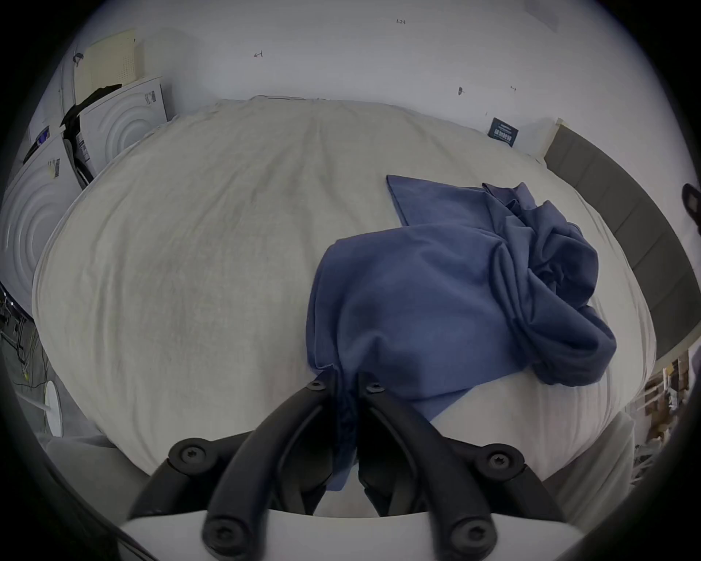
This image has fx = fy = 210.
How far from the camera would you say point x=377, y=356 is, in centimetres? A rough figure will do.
12 cm
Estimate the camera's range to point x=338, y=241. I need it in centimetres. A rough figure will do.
16 cm
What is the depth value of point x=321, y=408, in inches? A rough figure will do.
3 in
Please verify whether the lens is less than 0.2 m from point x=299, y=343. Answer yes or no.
Yes
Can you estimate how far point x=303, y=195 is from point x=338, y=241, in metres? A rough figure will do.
0.08 m
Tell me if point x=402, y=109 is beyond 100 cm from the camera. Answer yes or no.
No
